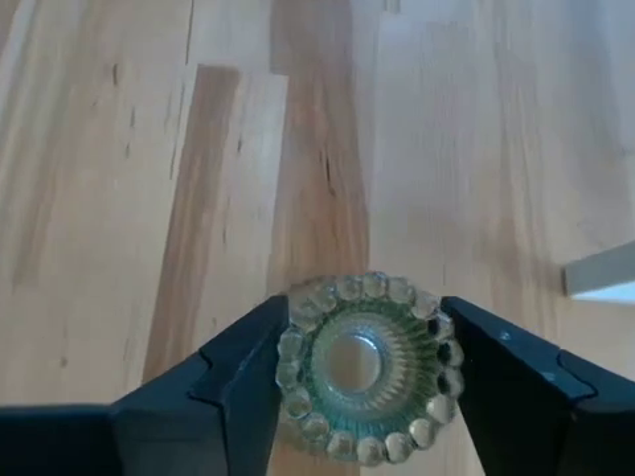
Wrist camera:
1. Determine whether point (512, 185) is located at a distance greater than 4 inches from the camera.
yep
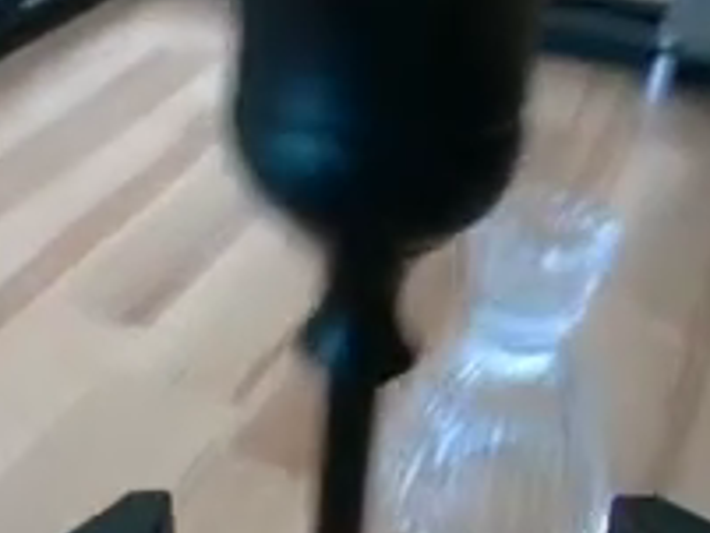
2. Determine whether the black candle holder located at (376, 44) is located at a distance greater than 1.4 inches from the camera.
yep
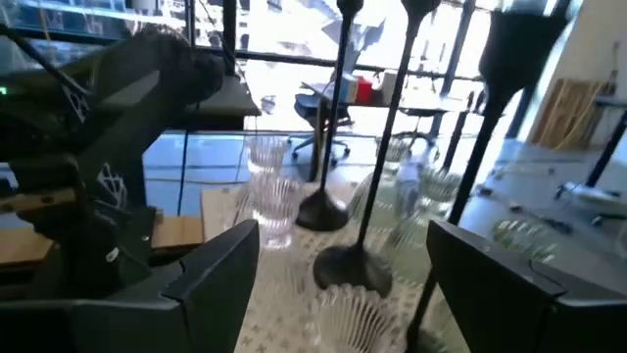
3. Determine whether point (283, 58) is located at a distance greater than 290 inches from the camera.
nope
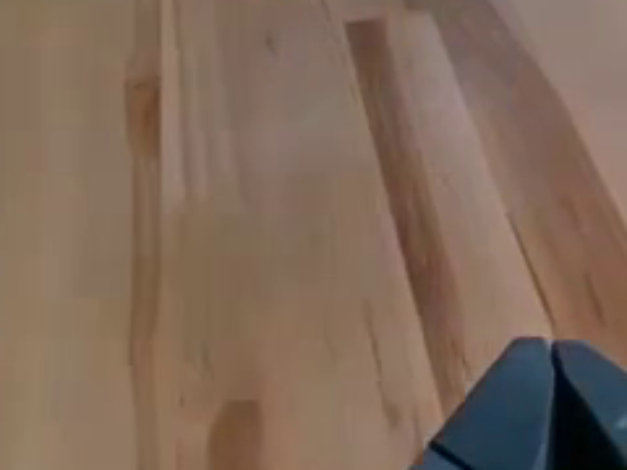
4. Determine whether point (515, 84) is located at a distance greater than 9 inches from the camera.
yep
